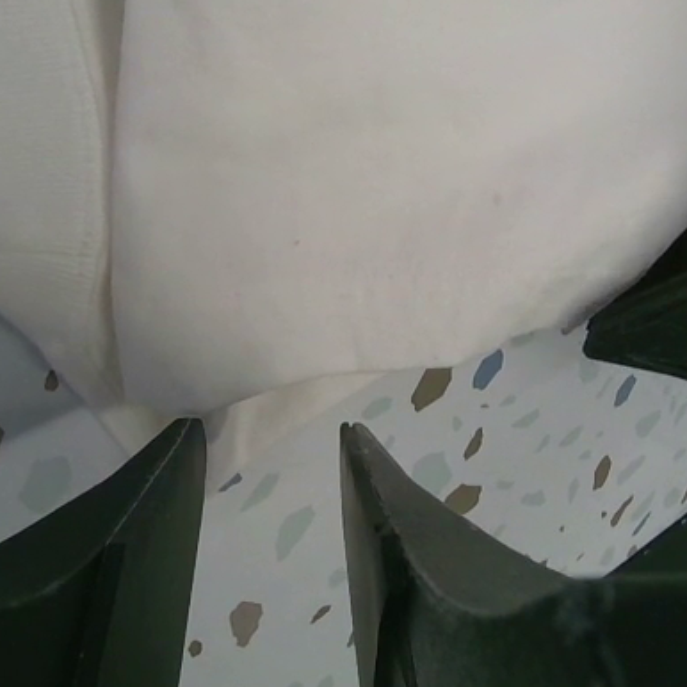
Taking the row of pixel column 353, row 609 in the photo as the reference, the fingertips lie above it.
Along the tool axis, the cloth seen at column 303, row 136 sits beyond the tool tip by 1.9 in.
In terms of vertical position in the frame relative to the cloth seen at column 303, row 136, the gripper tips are further down.
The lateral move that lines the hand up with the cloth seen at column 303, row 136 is 0.3 in to the right.
